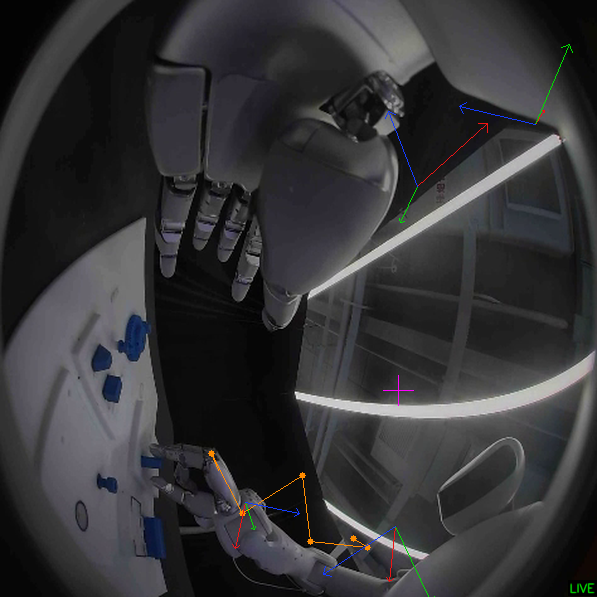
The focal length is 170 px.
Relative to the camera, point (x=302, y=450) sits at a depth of 4.1ft.
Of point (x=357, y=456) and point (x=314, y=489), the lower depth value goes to point (x=314, y=489).
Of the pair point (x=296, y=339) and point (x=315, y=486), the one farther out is point (x=296, y=339).
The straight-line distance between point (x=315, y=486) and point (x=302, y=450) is 0.9ft.
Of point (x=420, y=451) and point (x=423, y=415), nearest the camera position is point (x=423, y=415).
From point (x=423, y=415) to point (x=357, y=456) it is 5.6ft.
